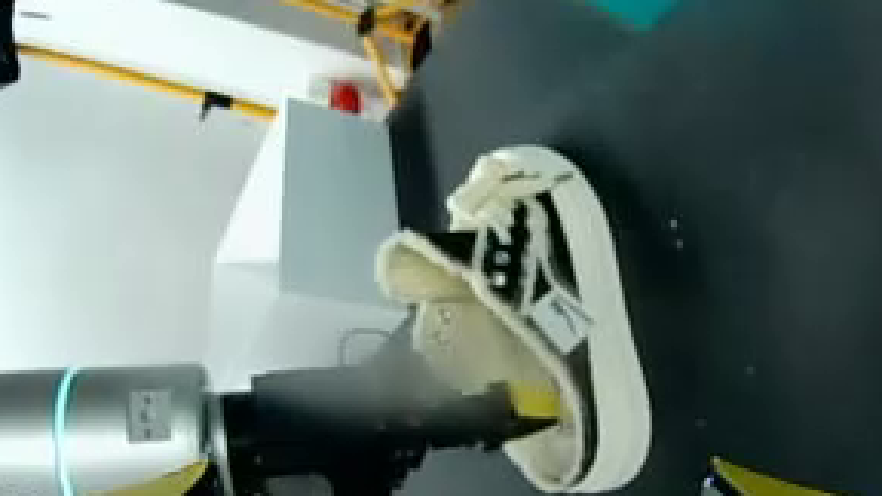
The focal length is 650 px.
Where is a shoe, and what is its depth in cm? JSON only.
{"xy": [512, 289], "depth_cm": 37.2}
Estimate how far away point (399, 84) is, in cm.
258.3
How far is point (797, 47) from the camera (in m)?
0.313
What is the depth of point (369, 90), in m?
2.640
